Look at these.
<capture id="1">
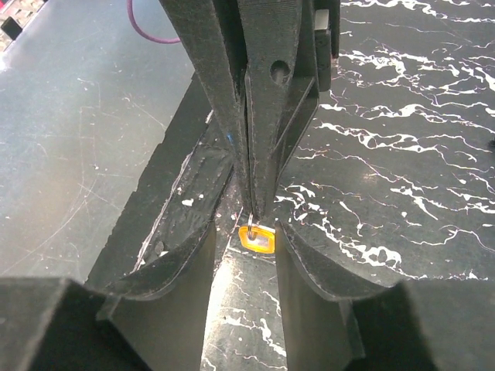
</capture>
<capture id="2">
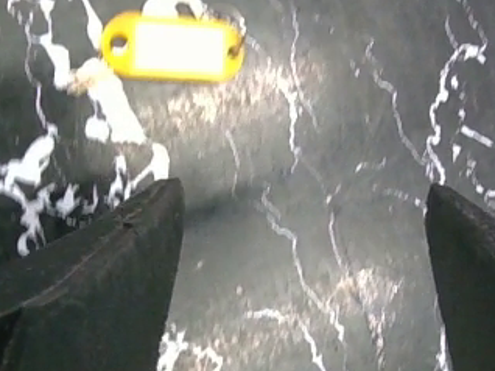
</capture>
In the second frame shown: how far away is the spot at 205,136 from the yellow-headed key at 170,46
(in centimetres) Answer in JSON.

{"result_cm": 3.4}

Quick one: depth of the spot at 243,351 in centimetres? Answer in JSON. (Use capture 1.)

{"result_cm": 33.6}

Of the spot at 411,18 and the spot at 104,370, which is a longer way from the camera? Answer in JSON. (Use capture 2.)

{"result": "spot at 411,18"}

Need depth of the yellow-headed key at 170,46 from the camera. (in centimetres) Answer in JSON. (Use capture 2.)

{"result_cm": 20.9}

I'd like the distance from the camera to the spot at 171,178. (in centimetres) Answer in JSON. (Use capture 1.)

{"result_cm": 42.5}

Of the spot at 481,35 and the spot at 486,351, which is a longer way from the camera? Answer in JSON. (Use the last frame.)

{"result": "spot at 481,35"}

